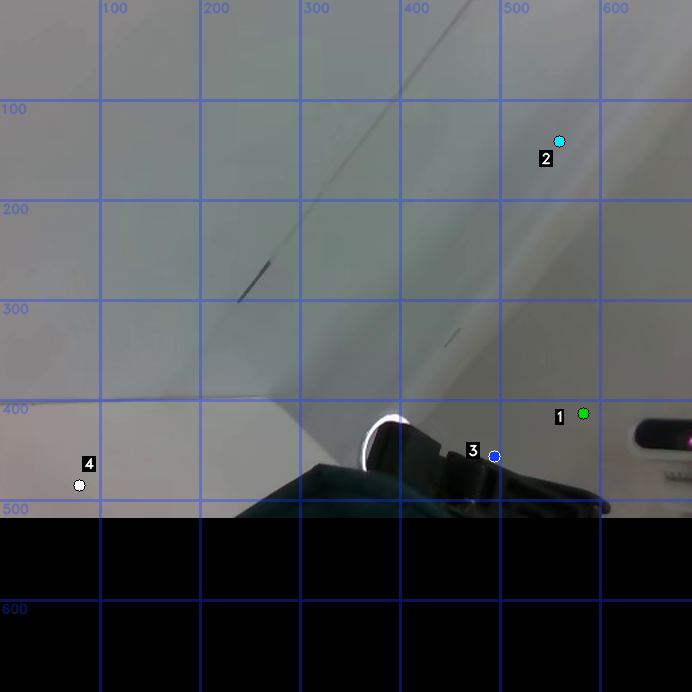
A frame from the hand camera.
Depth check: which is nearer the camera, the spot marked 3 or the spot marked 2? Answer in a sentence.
In the depth comparison of the spot marked 3 and the spot marked 2, the closer one is the spot marked 2.

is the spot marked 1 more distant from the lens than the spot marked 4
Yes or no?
Yes

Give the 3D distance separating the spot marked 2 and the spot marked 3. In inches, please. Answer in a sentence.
Going straight from the spot marked 2 to the spot marked 3 covers 32.8 inches.

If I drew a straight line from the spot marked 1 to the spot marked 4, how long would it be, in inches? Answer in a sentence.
The spot marked 1 and the spot marked 4 sit about 52.3 inches from each other.

